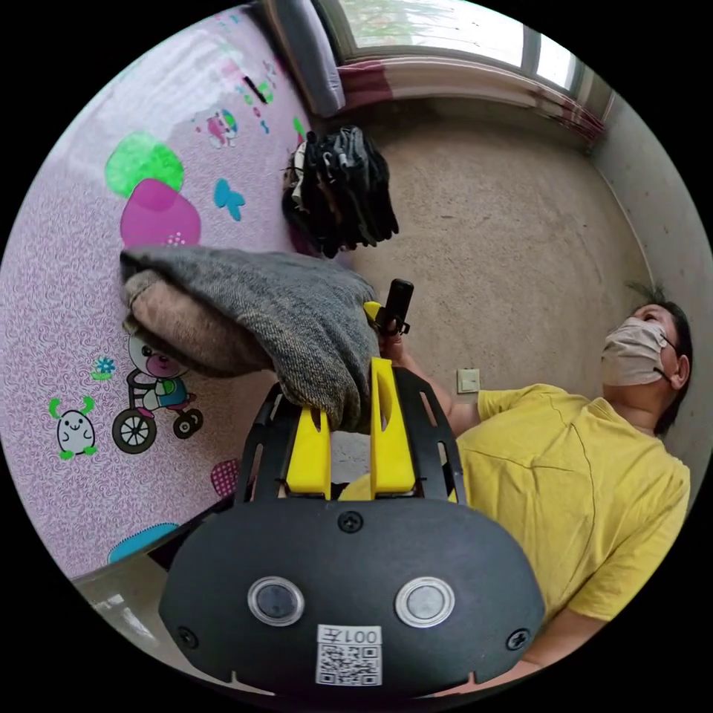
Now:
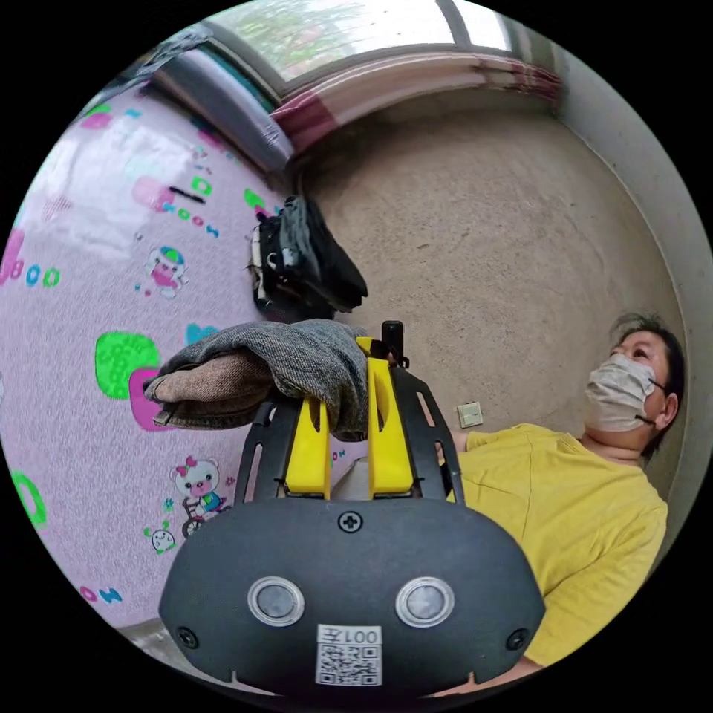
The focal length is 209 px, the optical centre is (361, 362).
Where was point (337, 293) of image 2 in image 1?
[374, 214]
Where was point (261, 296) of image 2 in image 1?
[295, 195]
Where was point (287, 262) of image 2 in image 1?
[343, 162]
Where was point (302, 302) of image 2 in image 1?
[333, 218]
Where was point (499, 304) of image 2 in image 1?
[508, 283]
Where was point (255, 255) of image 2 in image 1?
[297, 161]
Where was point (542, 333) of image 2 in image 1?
[542, 320]
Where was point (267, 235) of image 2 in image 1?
[319, 145]
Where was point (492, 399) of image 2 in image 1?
[491, 369]
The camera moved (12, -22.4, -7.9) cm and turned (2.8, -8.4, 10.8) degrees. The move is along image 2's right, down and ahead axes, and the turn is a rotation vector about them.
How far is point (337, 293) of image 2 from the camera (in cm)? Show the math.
Match in image 1: (374, 214)
Lens distortion: too large to triangulate
Depth ~ 67.3 cm
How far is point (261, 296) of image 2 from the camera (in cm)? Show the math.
Match in image 1: (295, 195)
Lens distortion: too large to triangulate
Depth ~ 62.6 cm
